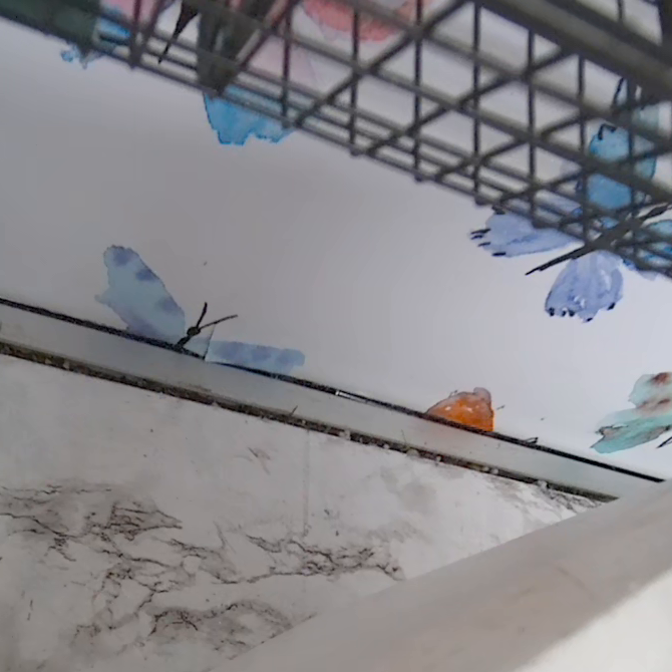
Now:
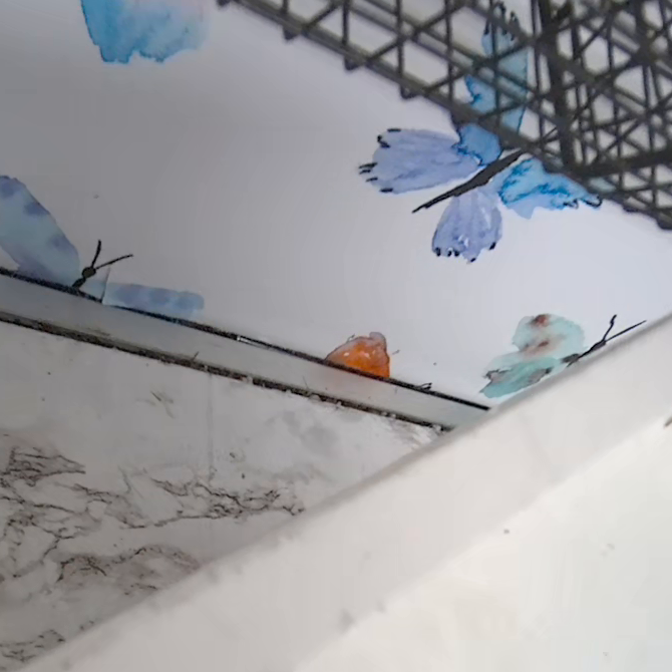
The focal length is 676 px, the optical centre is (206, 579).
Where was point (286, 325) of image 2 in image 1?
[386, 380]
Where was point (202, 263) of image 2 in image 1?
[305, 324]
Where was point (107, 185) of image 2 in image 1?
[217, 253]
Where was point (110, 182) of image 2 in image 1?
[220, 250]
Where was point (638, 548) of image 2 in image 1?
out of view
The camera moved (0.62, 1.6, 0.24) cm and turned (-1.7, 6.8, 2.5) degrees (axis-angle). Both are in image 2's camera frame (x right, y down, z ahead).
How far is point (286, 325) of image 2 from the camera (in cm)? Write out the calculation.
Same point in image 1: (386, 380)
Lens distortion: small, but non-square pixels can throw off triangulation
Estimated depth ~ 36.9 cm
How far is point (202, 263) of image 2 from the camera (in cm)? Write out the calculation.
Same point in image 1: (305, 324)
Lens distortion: small, but non-square pixels can throw off triangulation
Estimated depth ~ 32.8 cm
